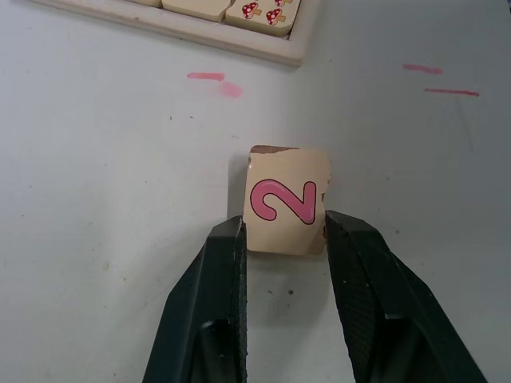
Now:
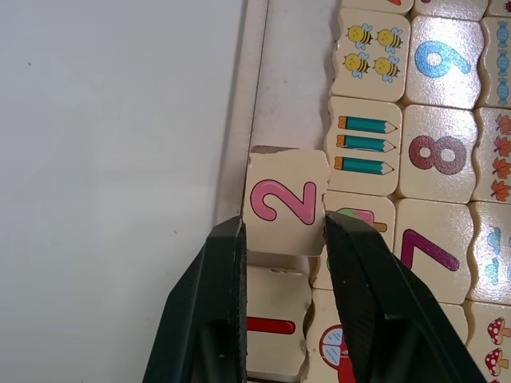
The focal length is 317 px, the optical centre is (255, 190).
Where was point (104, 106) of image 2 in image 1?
out of view
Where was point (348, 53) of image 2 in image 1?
out of view
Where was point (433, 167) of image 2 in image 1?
out of view
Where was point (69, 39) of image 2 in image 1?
out of view
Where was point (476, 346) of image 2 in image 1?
out of view
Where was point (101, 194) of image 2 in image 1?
out of view
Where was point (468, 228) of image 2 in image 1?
out of view
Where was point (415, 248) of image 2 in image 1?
out of view
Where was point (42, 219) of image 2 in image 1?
out of view
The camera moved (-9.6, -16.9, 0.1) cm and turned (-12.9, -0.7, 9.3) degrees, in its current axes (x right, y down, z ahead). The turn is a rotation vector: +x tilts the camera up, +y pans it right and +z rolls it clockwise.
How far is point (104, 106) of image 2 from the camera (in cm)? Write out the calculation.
Same point in image 1: out of view, so can't triangulate
Estimated depth ~ 12.1 cm
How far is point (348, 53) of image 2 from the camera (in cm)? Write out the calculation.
Same point in image 1: out of view, so can't triangulate
Estimated depth ~ 11.9 cm
